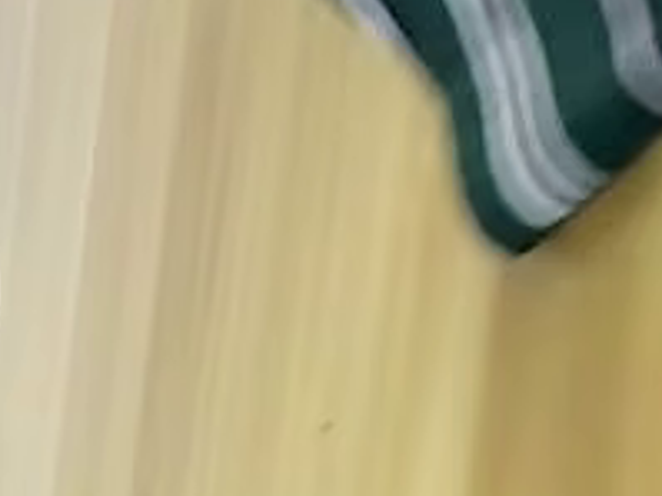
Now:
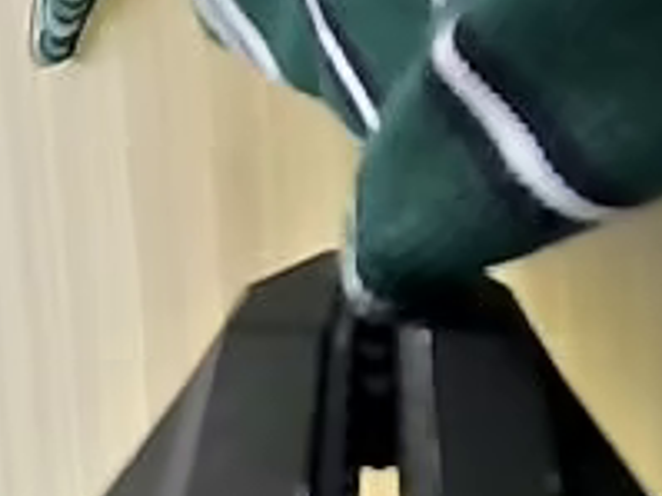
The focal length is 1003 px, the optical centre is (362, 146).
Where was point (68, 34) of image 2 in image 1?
out of view
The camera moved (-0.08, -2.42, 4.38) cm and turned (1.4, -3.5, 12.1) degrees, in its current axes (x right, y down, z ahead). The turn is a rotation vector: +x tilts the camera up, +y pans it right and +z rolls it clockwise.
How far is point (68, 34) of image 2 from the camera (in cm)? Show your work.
Same point in image 1: out of view, so can't triangulate
Estimated depth ≈ 31.6 cm
